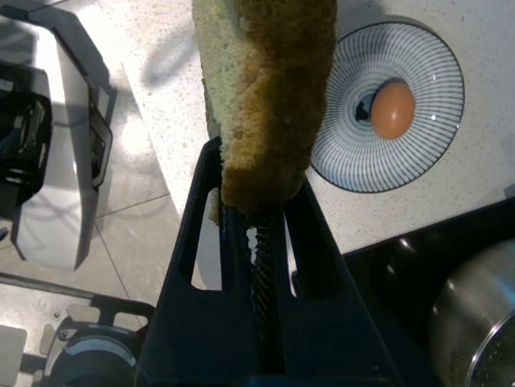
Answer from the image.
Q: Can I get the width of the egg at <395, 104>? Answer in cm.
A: 4.3 cm
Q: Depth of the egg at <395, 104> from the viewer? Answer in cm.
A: 46.6 cm
